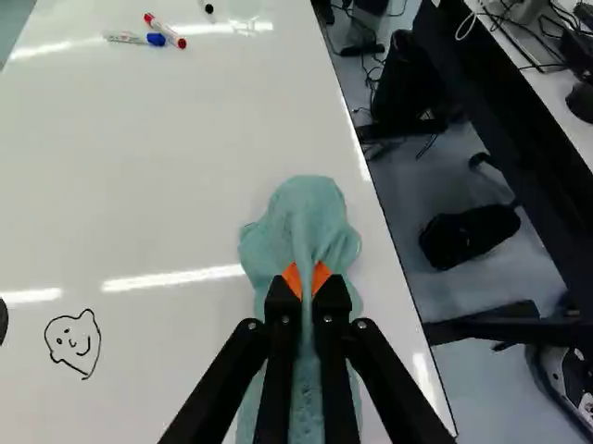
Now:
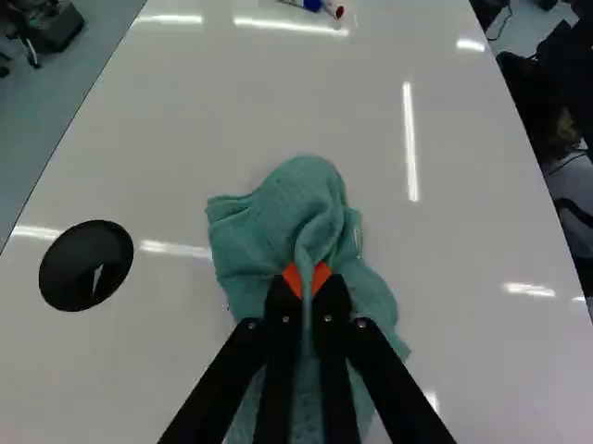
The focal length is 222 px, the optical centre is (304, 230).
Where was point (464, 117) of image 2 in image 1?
[298, 125]
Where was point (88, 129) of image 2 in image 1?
out of view
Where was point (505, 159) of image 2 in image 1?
[333, 155]
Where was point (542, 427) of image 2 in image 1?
hidden
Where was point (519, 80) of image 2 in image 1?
[412, 55]
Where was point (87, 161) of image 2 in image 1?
out of view
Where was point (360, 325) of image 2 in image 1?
on the gripper
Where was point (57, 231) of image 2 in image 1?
out of view
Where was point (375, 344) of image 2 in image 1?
on the gripper
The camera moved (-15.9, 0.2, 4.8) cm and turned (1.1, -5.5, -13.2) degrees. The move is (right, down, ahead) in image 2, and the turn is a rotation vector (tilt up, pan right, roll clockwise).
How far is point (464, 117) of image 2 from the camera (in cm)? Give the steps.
Same point in image 1: (298, 125)
Lens distortion: small
With the camera's turn undone = (298, 125) rotated by (-1.1, 5.5, 13.2) degrees = (343, 133)
Disparity in x = 343 - 464 = -121 px
Pixels from centre = 343 - 304 = 39 px
Depth = (focal length * move right - pixels from centre * move ahead) / disparity = (222 * (-15.9) - 39 * 4.8) / (-121) = (-3529.8 - 187.2) / (-121) = -3717 / (-121) = 30.7 cm
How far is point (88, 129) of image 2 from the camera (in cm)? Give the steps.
Same point in image 1: out of view, so can't triangulate
Estimated depth ≈ 27.0 cm
